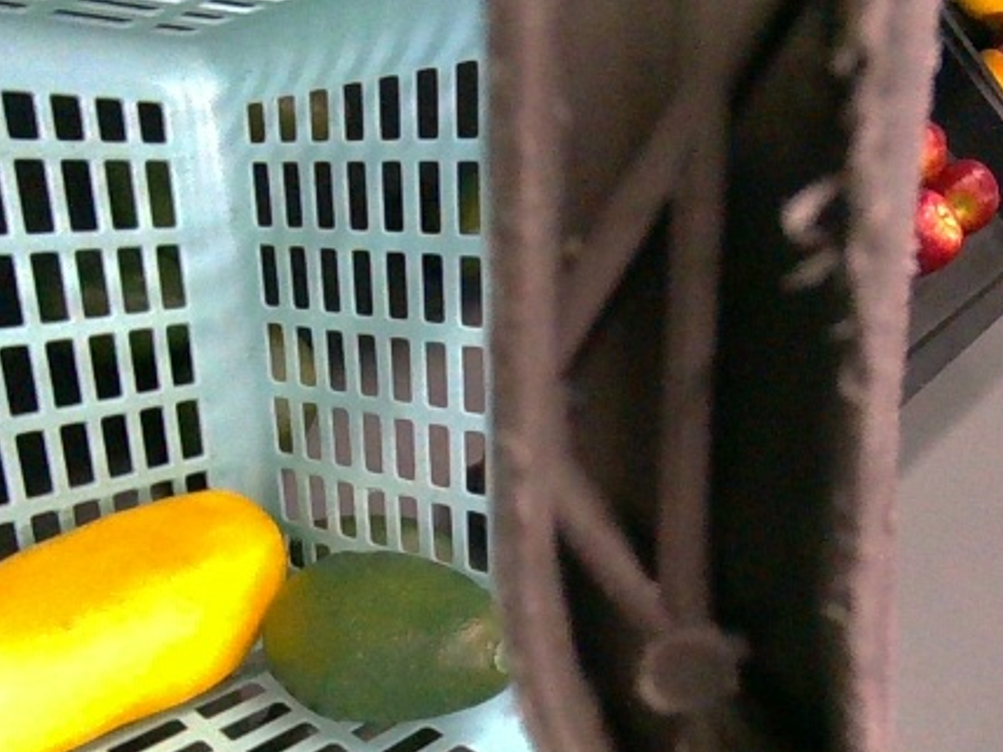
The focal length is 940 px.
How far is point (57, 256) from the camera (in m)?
0.285
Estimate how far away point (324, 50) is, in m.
0.273
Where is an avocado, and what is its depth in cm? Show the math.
Location: (387, 636)
Edges: (361, 552), (402, 723)
Size in pixels = sqrt((402 - 361)**2 + (723 - 552)**2) = 176 px
Physical size ~ 5.7 cm
Distance from the camera = focal length * physical size / size in pixels = 940 * 5.7 / 176 = 30.4 cm
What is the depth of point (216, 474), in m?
0.334
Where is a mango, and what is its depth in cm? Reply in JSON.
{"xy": [90, 636], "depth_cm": 26.5}
